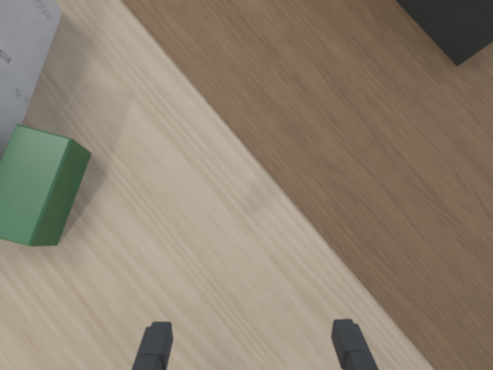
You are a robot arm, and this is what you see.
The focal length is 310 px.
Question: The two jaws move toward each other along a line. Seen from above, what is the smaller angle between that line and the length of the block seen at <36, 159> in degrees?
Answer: 76 deg.

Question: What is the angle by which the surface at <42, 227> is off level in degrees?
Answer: 89 deg.

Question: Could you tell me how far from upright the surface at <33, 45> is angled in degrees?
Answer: 0 deg.

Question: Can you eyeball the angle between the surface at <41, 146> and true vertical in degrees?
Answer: 90 deg.

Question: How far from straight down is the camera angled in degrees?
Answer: 12 deg.

